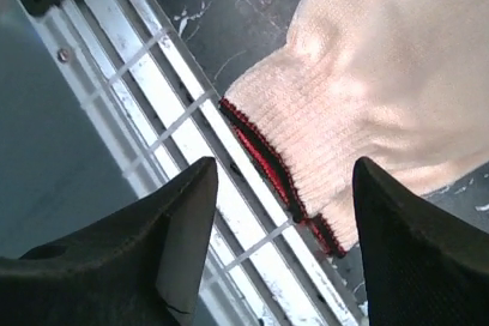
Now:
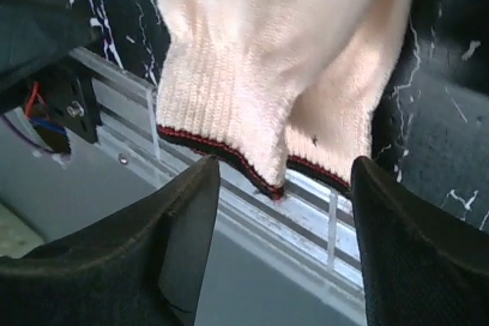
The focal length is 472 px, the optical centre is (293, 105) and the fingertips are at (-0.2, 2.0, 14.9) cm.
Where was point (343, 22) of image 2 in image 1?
[437, 139]
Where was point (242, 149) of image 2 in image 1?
[293, 170]
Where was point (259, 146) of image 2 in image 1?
[316, 181]
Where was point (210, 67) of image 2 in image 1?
[312, 95]
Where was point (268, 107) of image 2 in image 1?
[349, 161]
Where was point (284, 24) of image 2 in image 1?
[394, 112]
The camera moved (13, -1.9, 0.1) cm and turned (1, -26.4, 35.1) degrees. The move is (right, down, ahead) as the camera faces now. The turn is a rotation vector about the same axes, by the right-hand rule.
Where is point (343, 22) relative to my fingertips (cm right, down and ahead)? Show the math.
In image 1: (437, 139)
Lens distortion: small
With the camera's turn undone = (437, 139) rotated by (-1, 26.4, -35.1) degrees = (715, -37)
Shift in x = 715 − 343 = 372 px
Pixels from centre = 715 − 293 = 422 px
Depth = (focal length × move right − pixels from centre × move ahead) ÷ shift = (472 × 13 − 422 × 0.1) ÷ 372 = (6136 − 42.2) ÷ 372 = 6093.8 ÷ 372 = 16.4 cm
Right of the camera = (x − centre x) × depth ÷ focal length = (343 − 293) × 16.4 ÷ 472 = 1.7 cm
Down from the camera = (y − centre y) × depth ÷ focal length = (22 − 105) × 16.4 ÷ 472 = -2.9 cm
Offset = (right, down, depth) − fingertips = (1.7, -2.9, 16.4) − (-0.2, 2.0, 14.9) = (1.9, -4.9, 1.5) cm
Between the fingers? no
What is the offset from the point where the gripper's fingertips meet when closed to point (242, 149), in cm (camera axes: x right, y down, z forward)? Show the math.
In image 1: (293, 170)
Lens distortion: small
With the camera's turn undone = (293, 170) rotated by (-1, 26.4, -35.1) degrees = (561, 102)
Shift in x = 561 − 242 = 319 px
Pixels from centre = 561 − 293 = 268 px
Depth = (focal length × move right − pixels from centre × move ahead) ÷ shift = (472 × 13 − 268 × 0.1) ÷ 319 = (6136 − 26.8) ÷ 319 = 6109.2 ÷ 319 = 19.2 cm
Right of the camera = (x − centre x) × depth ÷ focal length = (242 − 293) × 19.2 ÷ 472 = -2.1 cm
Down from the camera = (y − centre y) × depth ÷ focal length = (149 − 105) × 19.2 ÷ 472 = 1.8 cm
Offset = (right, down, depth) − fingertips = (-2.1, 1.8, 19.2) − (-0.2, 2.0, 14.9) = (-1.9, -0.2, 4.3) cm
Between the fingers? no
